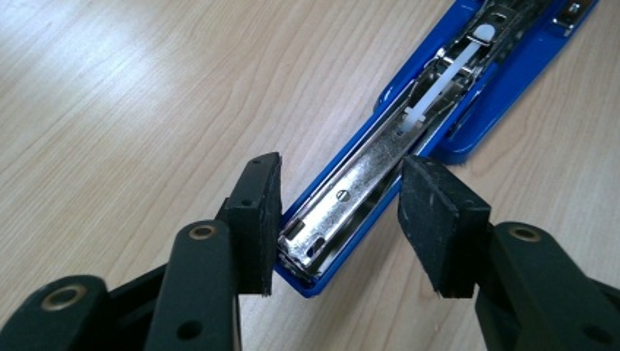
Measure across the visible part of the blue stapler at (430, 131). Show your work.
Real size ≈ 4.9 cm
Opposite edges: (383, 91), (463, 160)
Size in pixels = √((463 − 383)² + (160 − 91)²) = 106 px
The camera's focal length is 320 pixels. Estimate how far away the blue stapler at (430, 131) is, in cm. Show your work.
Depth = focal length × real size / size in pixels = 320 × 4.9 / 106 = 14.8 cm
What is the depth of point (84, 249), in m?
0.147
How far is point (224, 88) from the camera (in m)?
0.173
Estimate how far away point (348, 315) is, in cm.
12.2
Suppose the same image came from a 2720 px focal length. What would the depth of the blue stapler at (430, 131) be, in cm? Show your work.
Depth = focal length × real size / size in pixels = 2720 × 4.9 / 106 = 125.7 cm
